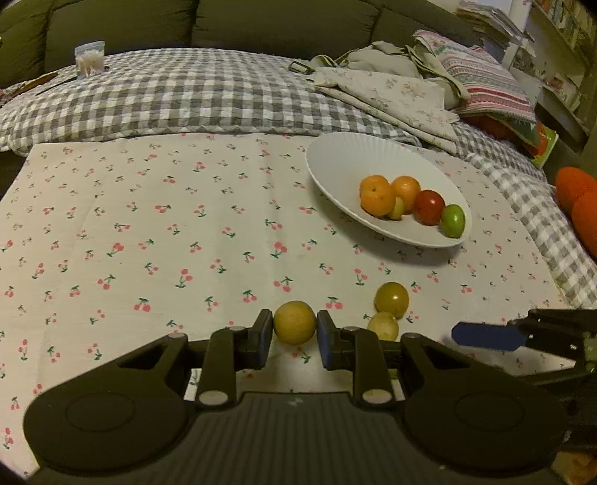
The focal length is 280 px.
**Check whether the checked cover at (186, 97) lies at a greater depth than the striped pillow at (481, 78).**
nope

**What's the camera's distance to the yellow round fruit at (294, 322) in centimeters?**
14.8 centimetres

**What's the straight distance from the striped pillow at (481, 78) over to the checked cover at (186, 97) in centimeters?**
71.6 centimetres

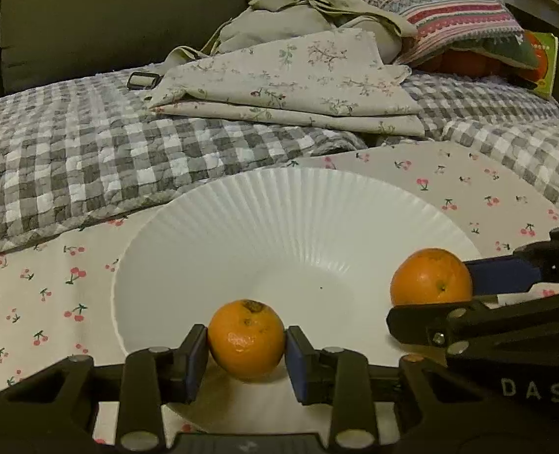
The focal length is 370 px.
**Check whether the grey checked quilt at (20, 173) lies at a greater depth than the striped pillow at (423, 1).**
nope

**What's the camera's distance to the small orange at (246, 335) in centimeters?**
13.9 centimetres

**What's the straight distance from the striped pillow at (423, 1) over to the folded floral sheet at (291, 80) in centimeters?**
30.0 centimetres

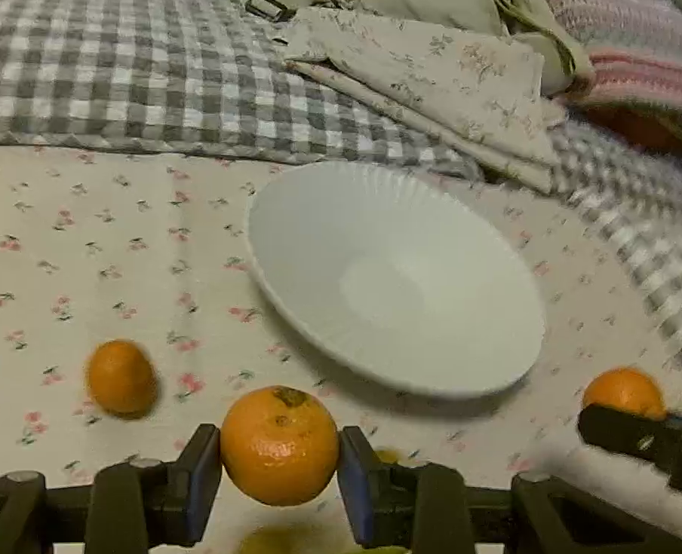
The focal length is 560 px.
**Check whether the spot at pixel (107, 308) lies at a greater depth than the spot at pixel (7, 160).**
nope

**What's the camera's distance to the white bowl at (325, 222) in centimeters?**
40.5 centimetres

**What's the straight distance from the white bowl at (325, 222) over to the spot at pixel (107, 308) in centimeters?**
16.8 centimetres

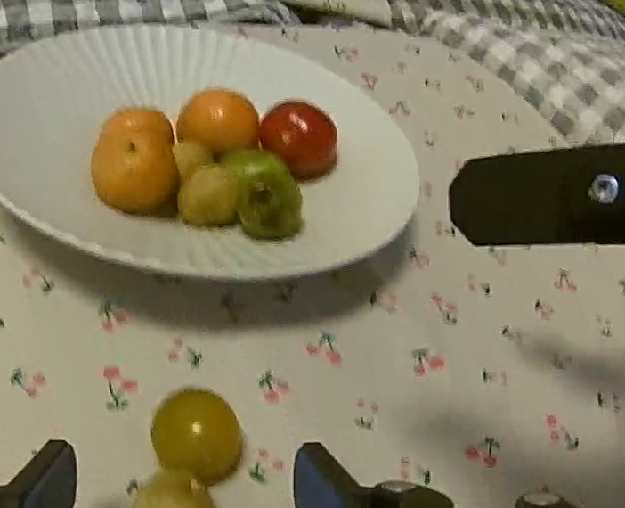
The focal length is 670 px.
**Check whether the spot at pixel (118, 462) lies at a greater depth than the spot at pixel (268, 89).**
nope

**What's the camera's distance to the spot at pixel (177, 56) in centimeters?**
36.8 centimetres

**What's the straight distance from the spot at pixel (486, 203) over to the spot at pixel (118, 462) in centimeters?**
14.1 centimetres

